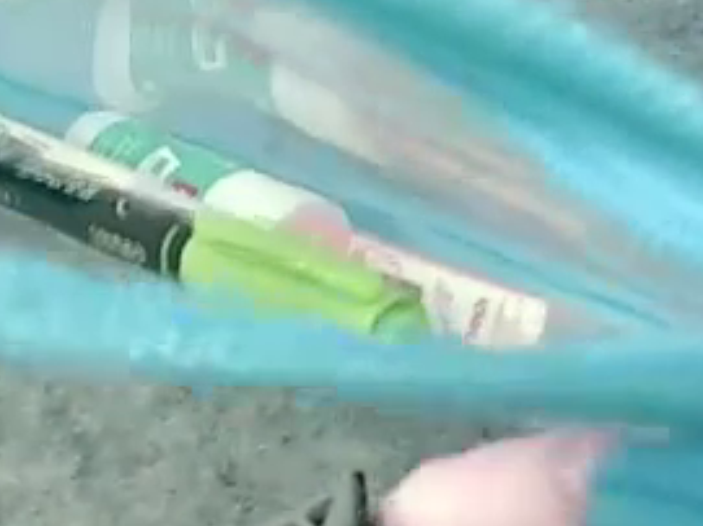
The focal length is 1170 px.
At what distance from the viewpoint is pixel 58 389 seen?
9.59 inches

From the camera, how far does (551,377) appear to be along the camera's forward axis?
97mm

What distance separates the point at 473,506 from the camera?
0.107m

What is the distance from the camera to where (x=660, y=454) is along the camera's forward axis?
96 mm

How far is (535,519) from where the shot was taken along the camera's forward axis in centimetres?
10.2

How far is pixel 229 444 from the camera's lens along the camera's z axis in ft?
0.734

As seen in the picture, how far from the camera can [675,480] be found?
3.71 inches

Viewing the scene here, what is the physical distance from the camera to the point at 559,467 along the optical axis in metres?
0.102
